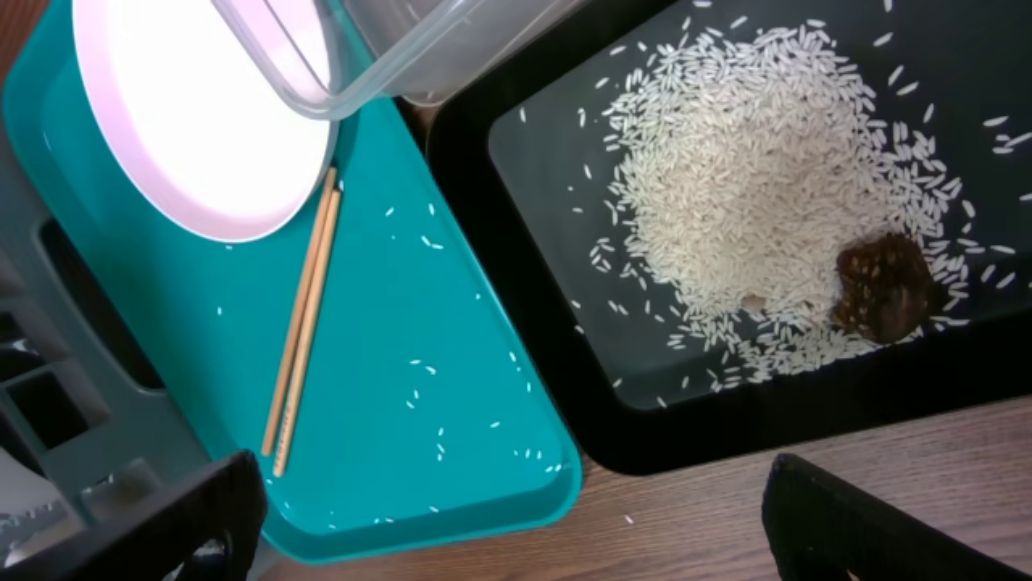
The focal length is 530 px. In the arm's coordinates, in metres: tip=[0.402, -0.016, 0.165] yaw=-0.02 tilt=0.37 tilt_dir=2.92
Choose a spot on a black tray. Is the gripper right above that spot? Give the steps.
Black tray: at (940, 373)
Going straight down, the gripper lands at: (642, 246)
Error right in the image ≈ 0.123 m
Error up in the image ≈ -0.039 m
Image right, in the arm's axes = (cos(yaw), sin(yaw)) = (cos(-0.02), sin(-0.02)) = (1.000, -0.020)
Image up, in the arm's axes = (-sin(yaw), cos(yaw)) = (0.020, 1.000)
Move = error right · image right + error up · image up = 0.123 · (1.000, -0.020) + (-0.039) · (0.020, 1.000) = (0.122, -0.041) m
Goal = tip + move = (0.402, -0.016) + (0.122, -0.041) = (0.524, -0.057) m
Distance to move = √(0.122² + (-0.041)²) = 0.129 m
Lined up (within 0.02 m)? 0.129 ≥ 0.02, so no
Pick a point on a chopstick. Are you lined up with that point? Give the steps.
Chopstick: at (331, 171)
Going straight down, the gripper lands at: (642, 246)
Error right in the image ≈ -0.171 m
Error up in the image ≈ 0.026 m
Image right, in the arm's axes = (cos(yaw), sin(yaw)) = (cos(-0.02), sin(-0.02)) = (1.000, -0.020)
Image up, in the arm's axes = (-sin(yaw), cos(yaw)) = (0.020, 1.000)
Move = error right · image right + error up · image up = -0.171 · (1.000, -0.020) + 0.026 · (0.020, 1.000) = (-0.170, 0.029) m
Goal = tip + move = (0.402, -0.016) + (-0.170, 0.029) = (0.232, 0.013) m
Distance to move = √((-0.170)² + 0.029²) = 0.172 m
Lined up (within 0.02 m)? 0.172 ≥ 0.02, so no
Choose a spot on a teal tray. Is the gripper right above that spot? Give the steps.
Teal tray: at (366, 499)
Going straight down, the gripper lands at: (642, 246)
Error right in the image ≈ -0.177 m
Error up in the image ≈ -0.208 m
Image right, in the arm's axes = (cos(yaw), sin(yaw)) = (cos(-0.02), sin(-0.02)) = (1.000, -0.020)
Image up, in the arm's axes = (-sin(yaw), cos(yaw)) = (0.020, 1.000)
Move = error right · image right + error up · image up = -0.177 · (1.000, -0.020) + (-0.208) · (0.020, 1.000) = (-0.181, -0.204) m
Goal = tip + move = (0.402, -0.016) + (-0.181, -0.204) = (0.221, -0.220) m
Distance to move = √((-0.181)² + (-0.204)²) = 0.273 m
Lined up (within 0.02 m)? 0.273 ≥ 0.02, so no
